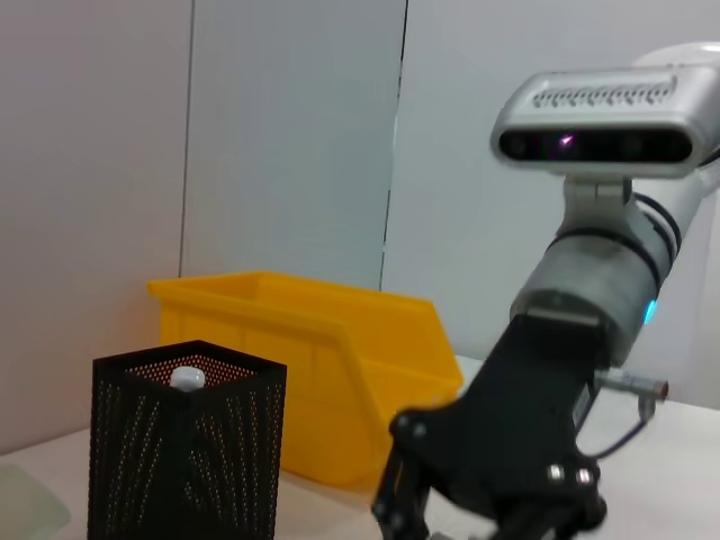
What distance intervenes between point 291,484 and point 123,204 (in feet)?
0.85

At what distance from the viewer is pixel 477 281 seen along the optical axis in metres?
0.92

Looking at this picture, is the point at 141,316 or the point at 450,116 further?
the point at 450,116

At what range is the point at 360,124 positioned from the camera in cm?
86.5

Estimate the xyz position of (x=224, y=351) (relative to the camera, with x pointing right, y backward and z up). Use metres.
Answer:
(-0.075, -0.400, -0.046)

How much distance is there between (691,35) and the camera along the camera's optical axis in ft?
2.59

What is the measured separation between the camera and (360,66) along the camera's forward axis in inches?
33.27

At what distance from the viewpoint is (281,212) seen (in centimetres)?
74.3

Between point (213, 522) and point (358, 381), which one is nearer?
point (213, 522)

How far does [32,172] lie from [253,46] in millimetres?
269

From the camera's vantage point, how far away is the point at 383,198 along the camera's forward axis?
3.116 ft

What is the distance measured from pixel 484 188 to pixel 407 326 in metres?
0.39

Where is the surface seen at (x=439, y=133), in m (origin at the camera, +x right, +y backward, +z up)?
(0.117, -0.924, 0.188)

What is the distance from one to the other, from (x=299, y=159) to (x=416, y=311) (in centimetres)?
27.3

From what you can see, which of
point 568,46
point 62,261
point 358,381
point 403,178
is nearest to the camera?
point 358,381

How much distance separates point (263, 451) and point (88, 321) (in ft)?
0.80

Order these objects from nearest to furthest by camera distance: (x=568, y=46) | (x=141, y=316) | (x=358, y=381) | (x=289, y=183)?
(x=358, y=381)
(x=141, y=316)
(x=289, y=183)
(x=568, y=46)

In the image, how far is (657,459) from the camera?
0.60 metres

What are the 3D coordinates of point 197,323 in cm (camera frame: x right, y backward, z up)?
(-11.8, -52.3, -3.9)

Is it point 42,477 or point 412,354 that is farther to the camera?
point 412,354

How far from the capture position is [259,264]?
28.31 inches

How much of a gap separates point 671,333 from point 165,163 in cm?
60.8

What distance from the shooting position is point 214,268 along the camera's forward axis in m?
0.66
